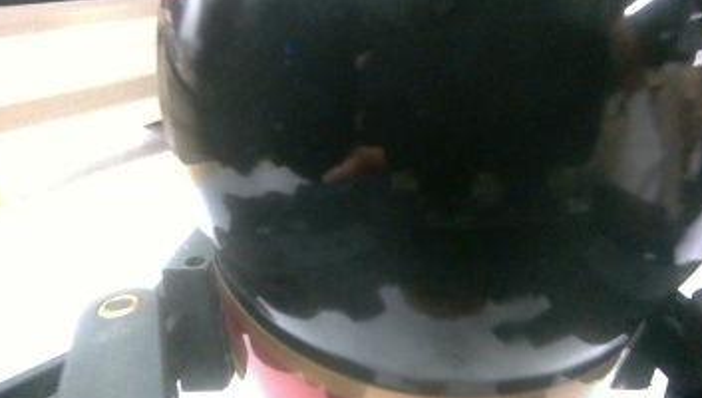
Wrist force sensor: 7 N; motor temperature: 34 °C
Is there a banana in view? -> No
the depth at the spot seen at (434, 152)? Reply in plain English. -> Approximately 0.04 m.
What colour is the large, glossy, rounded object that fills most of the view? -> Black
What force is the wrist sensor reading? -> 7 N
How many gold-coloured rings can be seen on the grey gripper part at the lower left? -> One
